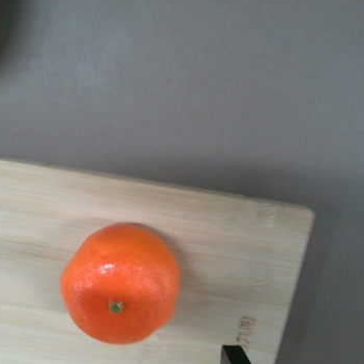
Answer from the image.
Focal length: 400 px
how wide would u say the orange at (120,285) is
In inches, please. Roughly is fine. Tell me briefly. Answer: Probably around 3 inches.
Distance of the orange at (120,285) from the lens (inches)? Roughly is fine. Tell me briefly. Answer: Its depth is about 9 inches.
